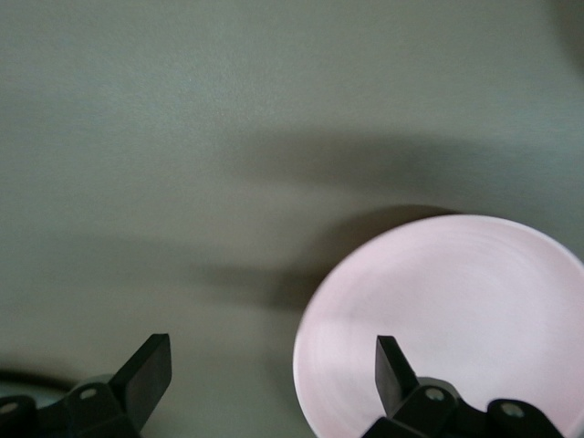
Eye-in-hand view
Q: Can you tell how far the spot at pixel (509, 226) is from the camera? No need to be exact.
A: 20 centimetres
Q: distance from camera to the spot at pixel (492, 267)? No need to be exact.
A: 22 centimetres
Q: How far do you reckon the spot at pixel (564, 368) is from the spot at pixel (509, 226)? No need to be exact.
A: 11 centimetres
